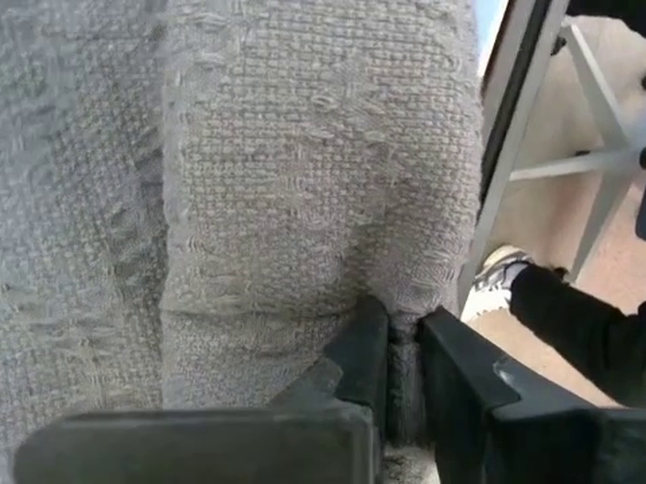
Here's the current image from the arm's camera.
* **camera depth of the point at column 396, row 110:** 9 centimetres
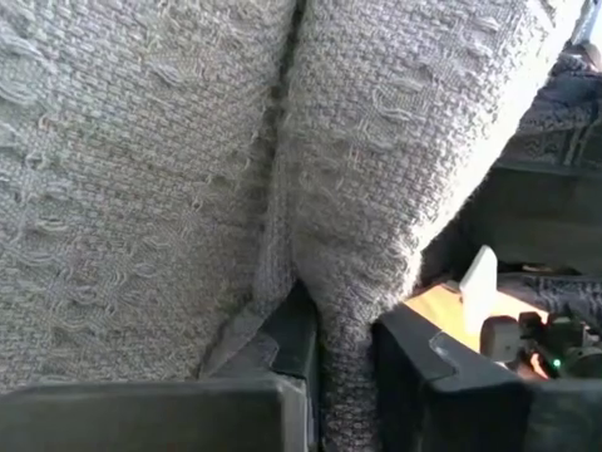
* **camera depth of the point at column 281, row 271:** 10 centimetres
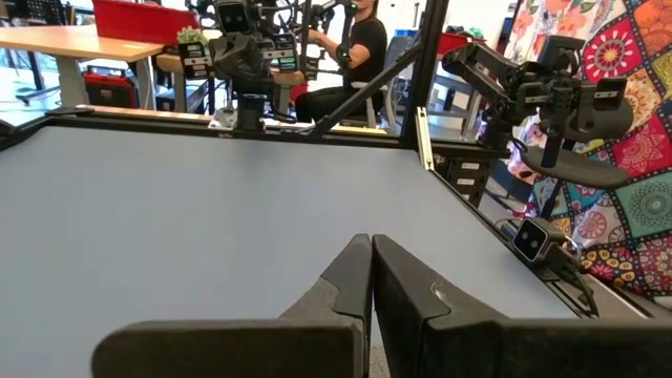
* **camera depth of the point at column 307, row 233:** 42 centimetres
